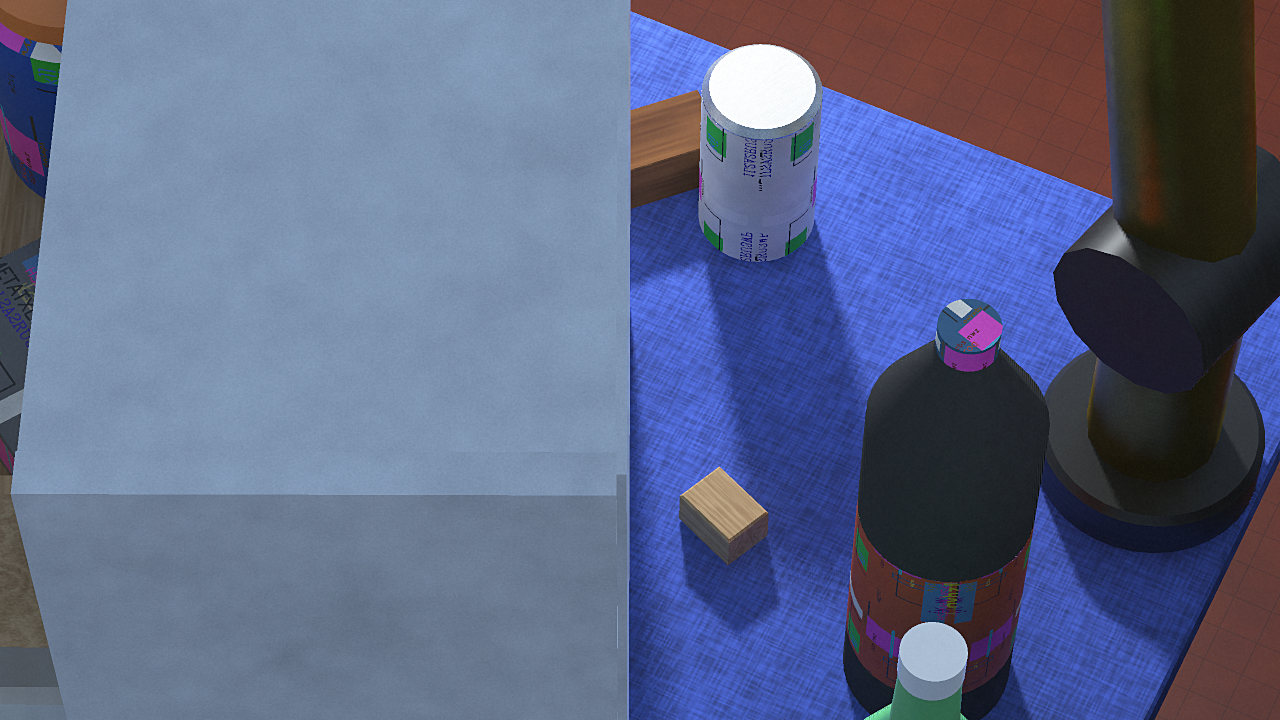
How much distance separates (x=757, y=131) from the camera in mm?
2055

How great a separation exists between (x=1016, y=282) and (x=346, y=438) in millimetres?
881

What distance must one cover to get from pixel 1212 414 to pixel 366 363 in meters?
0.761

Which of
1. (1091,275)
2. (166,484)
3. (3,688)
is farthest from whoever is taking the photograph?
(1091,275)

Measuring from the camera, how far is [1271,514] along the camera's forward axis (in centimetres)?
283.4

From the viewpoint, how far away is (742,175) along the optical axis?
208.5 cm

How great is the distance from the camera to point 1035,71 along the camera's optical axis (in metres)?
3.071

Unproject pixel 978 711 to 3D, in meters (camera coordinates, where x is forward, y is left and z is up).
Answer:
(1.978, -0.176, -0.183)

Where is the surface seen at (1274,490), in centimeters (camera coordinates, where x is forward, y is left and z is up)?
(284.6, -47.5, -9.8)

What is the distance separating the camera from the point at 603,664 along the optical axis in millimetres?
1411

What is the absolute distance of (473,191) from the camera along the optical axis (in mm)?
1388

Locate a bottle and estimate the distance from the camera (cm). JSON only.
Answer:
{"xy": [945, 507], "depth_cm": 180.0}

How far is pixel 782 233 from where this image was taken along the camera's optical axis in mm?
2131

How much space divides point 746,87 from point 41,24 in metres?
0.666

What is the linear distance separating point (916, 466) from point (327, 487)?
53.1 centimetres

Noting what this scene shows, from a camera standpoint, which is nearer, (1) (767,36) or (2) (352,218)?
(2) (352,218)

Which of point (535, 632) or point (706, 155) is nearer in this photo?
point (535, 632)

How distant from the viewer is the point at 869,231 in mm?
2167
